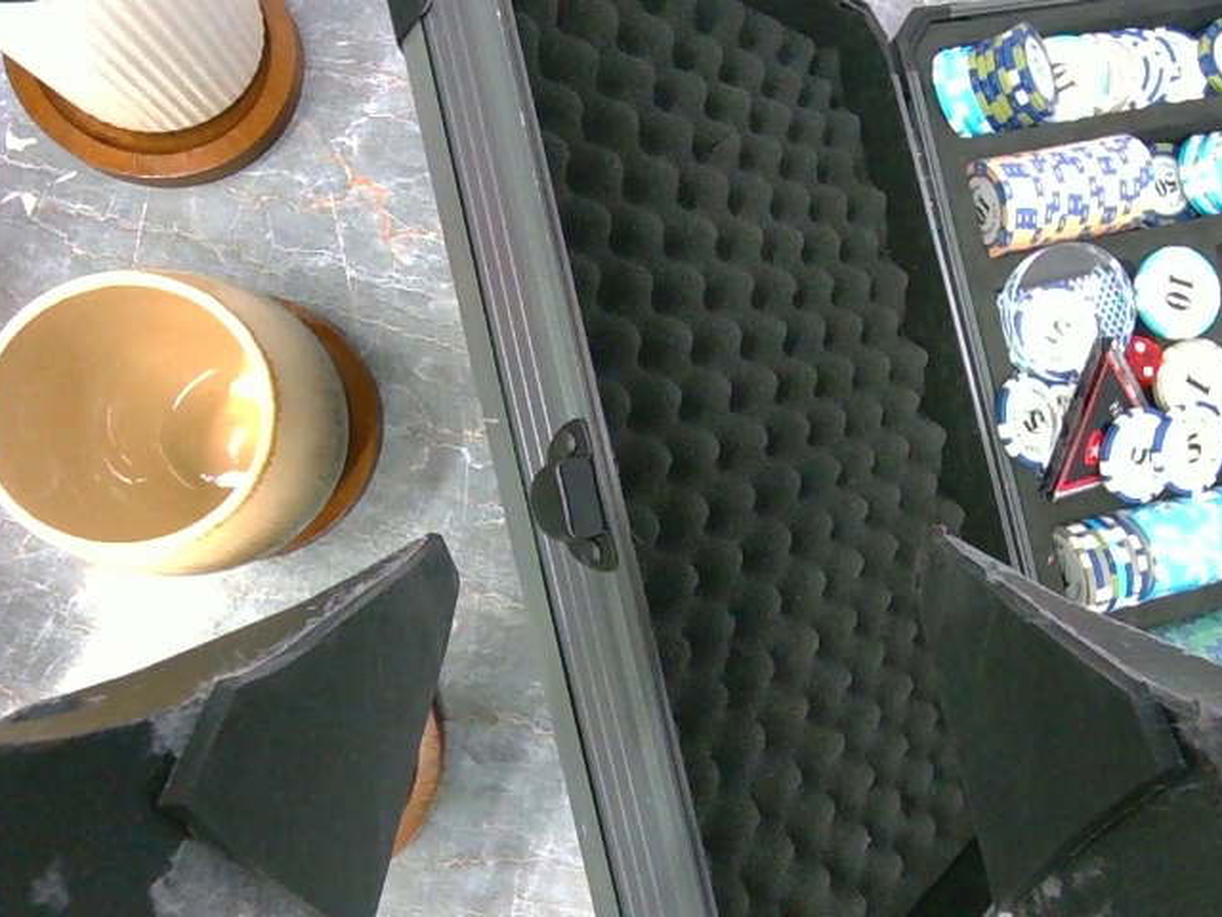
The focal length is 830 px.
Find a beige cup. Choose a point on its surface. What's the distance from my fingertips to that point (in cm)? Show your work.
Where the fingertips would meet: pixel (683, 554), depth ≈ 15.0 cm
Beige cup: pixel (153, 434), depth ≈ 30.4 cm
Forward = object depth - fingertip depth = 30.4 - 15.0 = 15.4 cm
Right of the fingertips ≈ -19.8 cm
Down from the fingertips ≈ -2.7 cm
Total distance = √(forward² + right² + down²) = √(15.4² + (-19.8)² + (-2.7)²) = 25.2 cm
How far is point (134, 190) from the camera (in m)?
0.339
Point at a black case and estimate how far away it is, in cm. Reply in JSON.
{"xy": [648, 870], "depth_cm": 18.6}
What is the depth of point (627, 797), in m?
0.187
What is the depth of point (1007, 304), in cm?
34.3
